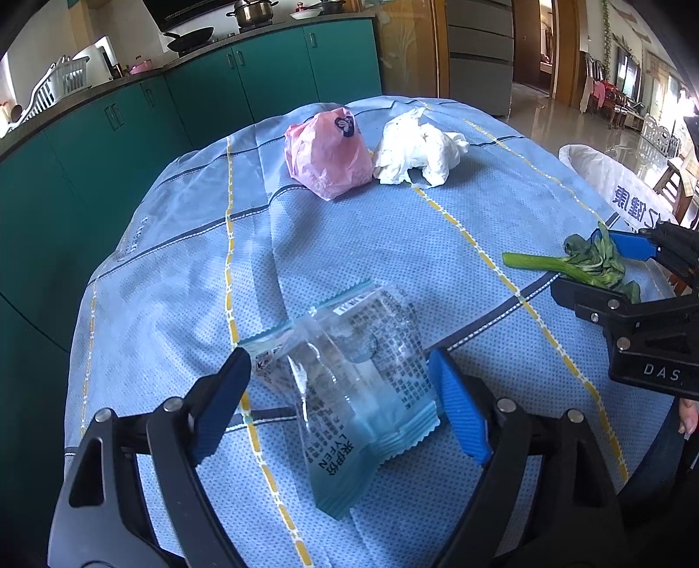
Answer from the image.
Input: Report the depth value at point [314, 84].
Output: 131.5 centimetres
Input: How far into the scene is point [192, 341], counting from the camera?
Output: 14.1 centimetres
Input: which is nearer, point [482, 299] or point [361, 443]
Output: Point [361, 443]
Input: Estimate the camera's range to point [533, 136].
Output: 136.5 centimetres
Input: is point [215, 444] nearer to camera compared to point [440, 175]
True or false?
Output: True
